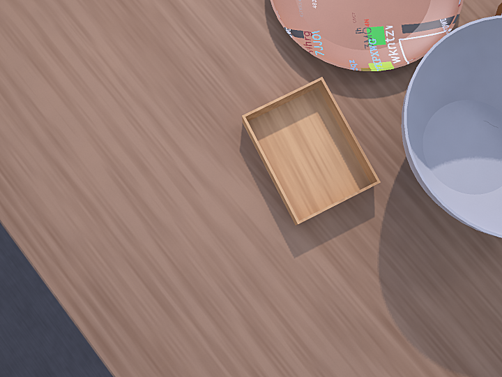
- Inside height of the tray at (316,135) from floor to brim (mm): 13mm
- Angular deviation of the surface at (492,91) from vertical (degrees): 42°
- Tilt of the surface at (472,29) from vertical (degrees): 12°
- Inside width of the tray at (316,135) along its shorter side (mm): 57mm
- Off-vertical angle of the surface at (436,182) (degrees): 42°
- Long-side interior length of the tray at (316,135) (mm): 77mm
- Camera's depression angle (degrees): 82°
